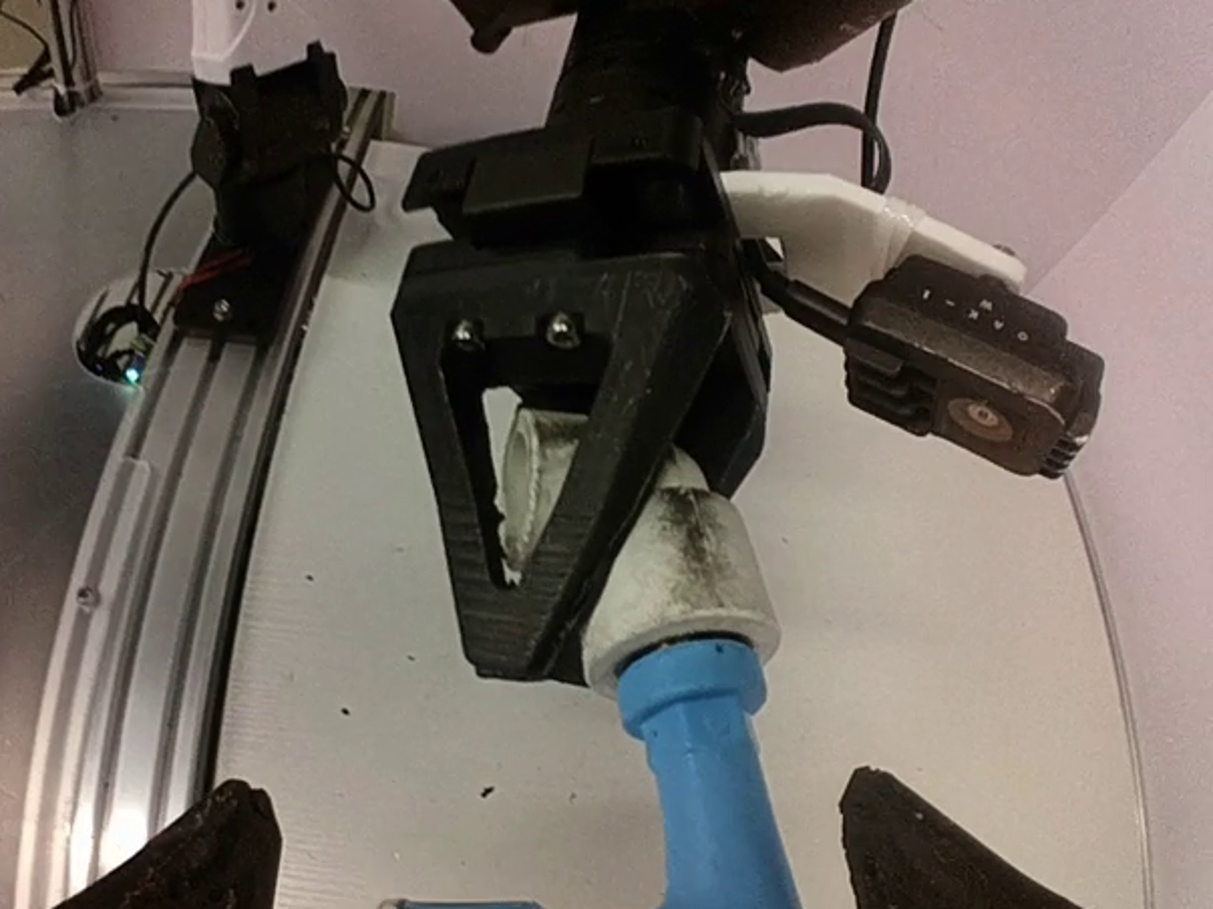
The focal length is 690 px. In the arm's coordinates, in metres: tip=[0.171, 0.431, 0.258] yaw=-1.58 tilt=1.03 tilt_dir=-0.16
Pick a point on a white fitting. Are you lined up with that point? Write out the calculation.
White fitting: pixel (680, 568)
Going straight down, the gripper lands at: (428, 846)
Error right in the image ≈ 0.019 m
Error up in the image ≈ 0.042 m
Image right, in the arm's axes = (cos(yaw), sin(yaw)) = (cos(-1.58), sin(-1.58)) = (-0.009, -1.000)
Image up, in the arm's axes = (-sin(yaw), cos(yaw)) = (1.000, -0.009)
Move = error right × image right + error up × image up = 0.019 × (-0.009, -1.000) + 0.042 × (1.000, -0.009) = (0.042, -0.019) m
Goal = tip + move = (0.171, 0.431) + (0.042, -0.019) = (0.213, 0.412) m
Length of the move = √(0.042² + (-0.019)²) = 0.046 m
Lined up (within 0.02 m)? 0.046 ≥ 0.02, so no
